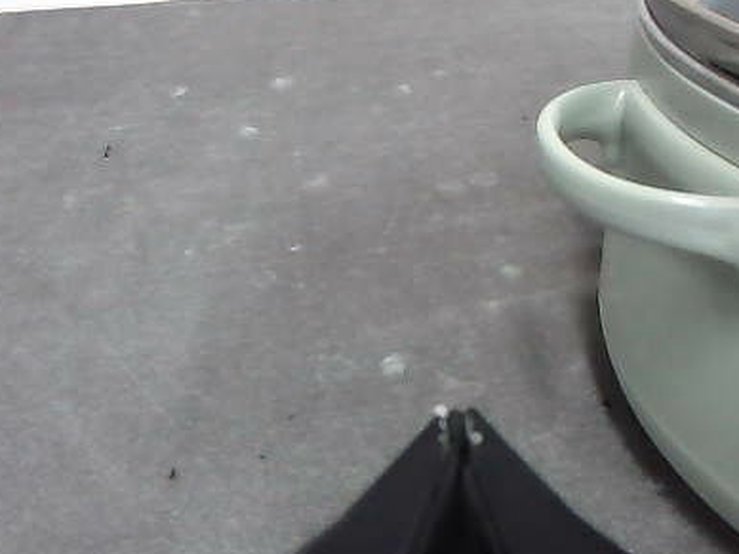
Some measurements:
Which is closer: the surface at x=433, y=19, the surface at x=130, y=412?
Answer: It looks like the surface at x=130, y=412 is nearer.
Range to the surface at x=99, y=336? A rough figure will do.
Answer: Roughly 36 centimetres.
Estimate the camera's range to the surface at x=467, y=318. A rough figure will do.
Answer: Around 34 centimetres.
Depth to the surface at x=178, y=187, please. A rough figure will do.
Answer: Estimated at 46 centimetres.
